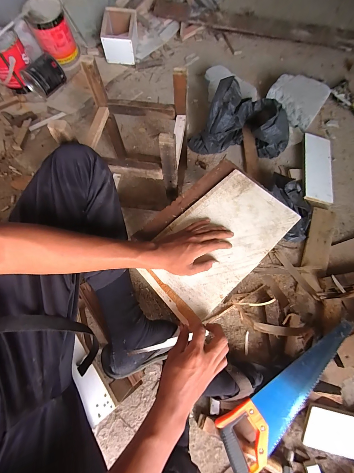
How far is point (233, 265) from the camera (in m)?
0.464
